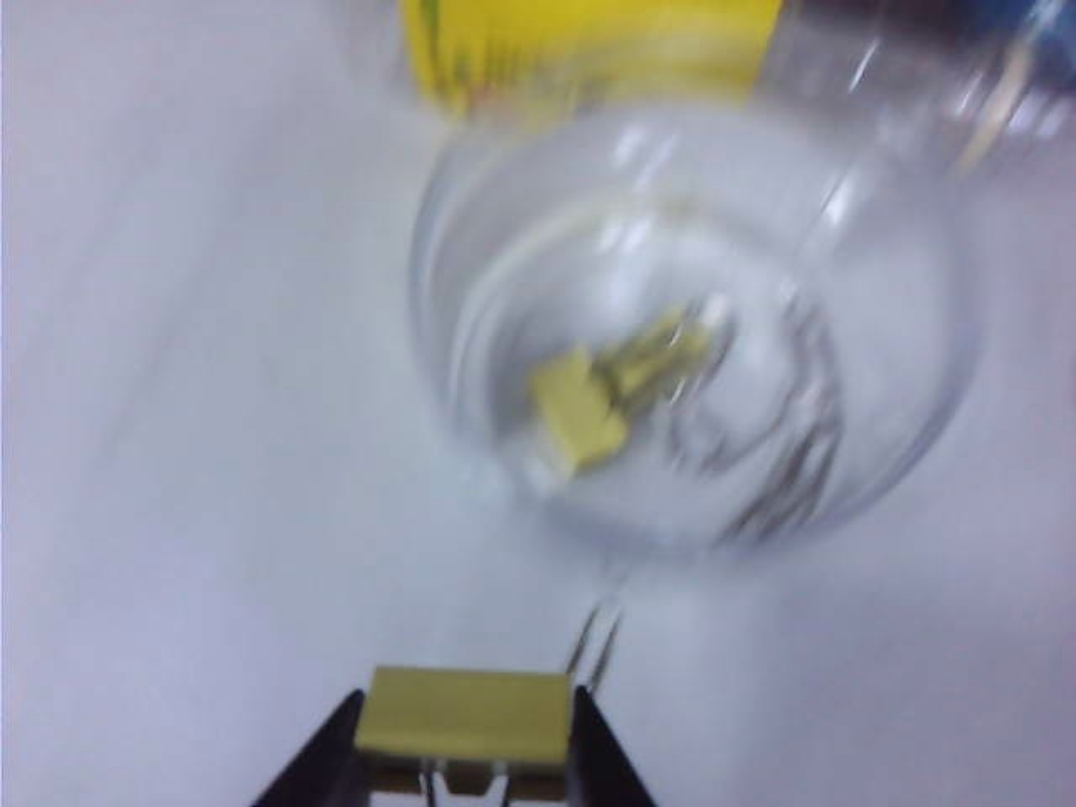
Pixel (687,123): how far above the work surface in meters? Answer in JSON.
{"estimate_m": 0.021}
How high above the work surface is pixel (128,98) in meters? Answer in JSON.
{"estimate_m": 0.000}
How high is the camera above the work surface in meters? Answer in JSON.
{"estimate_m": 0.185}
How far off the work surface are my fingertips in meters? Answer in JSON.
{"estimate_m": 0.083}
